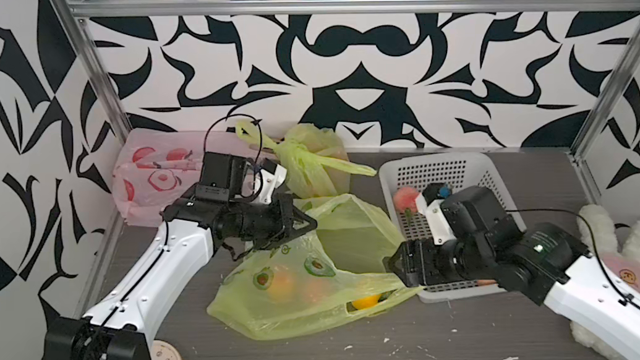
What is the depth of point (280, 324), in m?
0.85
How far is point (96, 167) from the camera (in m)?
1.10
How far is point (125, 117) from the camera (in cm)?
117.8
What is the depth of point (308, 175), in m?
1.02
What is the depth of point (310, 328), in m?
0.83
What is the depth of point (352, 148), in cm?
123.9
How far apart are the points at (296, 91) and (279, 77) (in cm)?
5.6
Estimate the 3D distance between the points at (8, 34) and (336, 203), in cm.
63.7
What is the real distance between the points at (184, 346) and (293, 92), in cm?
62.1
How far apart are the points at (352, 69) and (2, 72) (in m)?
0.68
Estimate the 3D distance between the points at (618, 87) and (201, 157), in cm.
100.1
